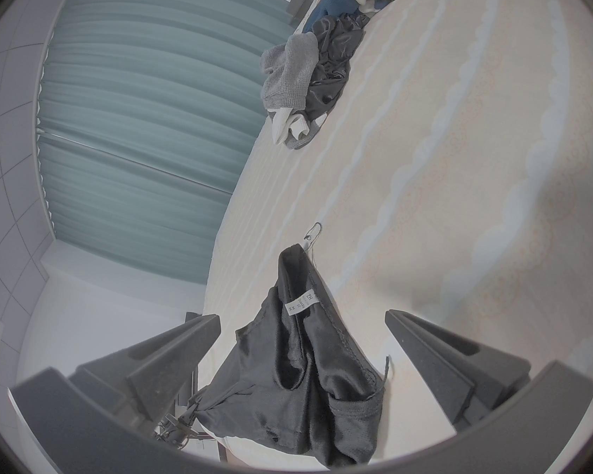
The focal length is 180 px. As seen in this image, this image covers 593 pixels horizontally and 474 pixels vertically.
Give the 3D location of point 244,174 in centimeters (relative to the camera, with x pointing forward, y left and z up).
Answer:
(103.8, 31.4, 37.1)

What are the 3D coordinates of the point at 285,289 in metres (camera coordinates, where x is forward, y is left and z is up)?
(0.192, 0.012, -0.057)

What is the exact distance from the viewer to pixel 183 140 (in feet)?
4.120

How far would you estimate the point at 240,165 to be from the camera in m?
1.525

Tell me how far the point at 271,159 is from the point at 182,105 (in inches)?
49.51

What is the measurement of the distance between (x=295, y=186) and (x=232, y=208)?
2.773 feet

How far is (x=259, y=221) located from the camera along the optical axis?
43.9cm

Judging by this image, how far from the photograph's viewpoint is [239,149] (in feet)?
4.679

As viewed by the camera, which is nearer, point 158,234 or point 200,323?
point 200,323

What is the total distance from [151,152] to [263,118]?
3.396ft

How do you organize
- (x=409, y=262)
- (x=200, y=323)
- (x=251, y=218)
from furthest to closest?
(x=251, y=218) > (x=409, y=262) > (x=200, y=323)

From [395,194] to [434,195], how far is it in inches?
1.26

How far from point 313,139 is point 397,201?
0.225m

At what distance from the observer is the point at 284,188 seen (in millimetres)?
347

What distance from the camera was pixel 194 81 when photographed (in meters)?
0.971

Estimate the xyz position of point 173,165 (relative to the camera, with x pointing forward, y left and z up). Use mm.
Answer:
(1374, 1108, 624)

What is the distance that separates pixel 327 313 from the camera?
0.155 m

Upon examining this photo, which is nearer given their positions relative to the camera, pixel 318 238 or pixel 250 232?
pixel 318 238

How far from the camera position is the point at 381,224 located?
0.136 m

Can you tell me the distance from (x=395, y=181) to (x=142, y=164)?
6.459ft

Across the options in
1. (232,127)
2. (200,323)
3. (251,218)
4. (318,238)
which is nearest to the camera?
(200,323)

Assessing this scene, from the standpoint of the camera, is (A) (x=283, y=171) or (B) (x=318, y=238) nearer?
(B) (x=318, y=238)

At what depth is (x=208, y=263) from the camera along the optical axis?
225.8cm
